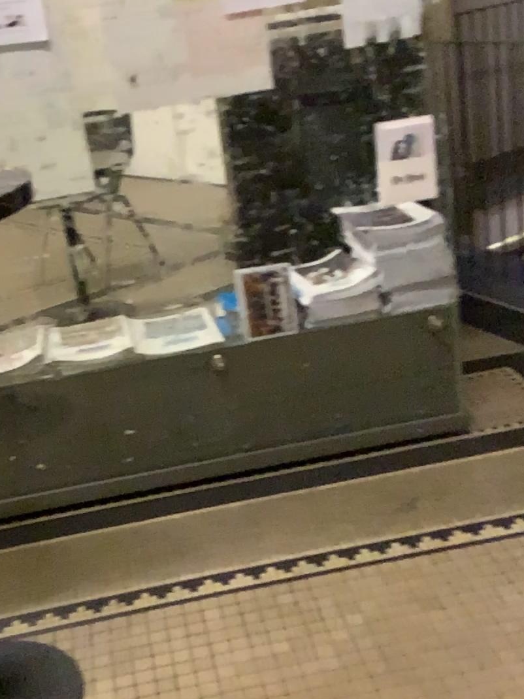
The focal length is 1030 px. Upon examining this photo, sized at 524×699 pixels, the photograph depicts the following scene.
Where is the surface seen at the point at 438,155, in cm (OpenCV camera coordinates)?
(66, -73, 392)

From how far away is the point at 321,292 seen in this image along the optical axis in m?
3.00

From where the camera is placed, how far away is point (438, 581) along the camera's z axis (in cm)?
245

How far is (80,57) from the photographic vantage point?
2.62 meters

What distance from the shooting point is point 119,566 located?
8.77ft

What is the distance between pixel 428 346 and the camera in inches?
123

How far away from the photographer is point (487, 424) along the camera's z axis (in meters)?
3.18

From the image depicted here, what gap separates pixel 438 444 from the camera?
3101 mm

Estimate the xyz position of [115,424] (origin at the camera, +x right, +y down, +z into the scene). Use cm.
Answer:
(-43, 22, 298)

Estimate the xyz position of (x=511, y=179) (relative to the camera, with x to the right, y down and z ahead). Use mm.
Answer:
(991, -674, 4158)

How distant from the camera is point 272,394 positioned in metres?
3.05

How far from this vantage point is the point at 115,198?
2.77 m
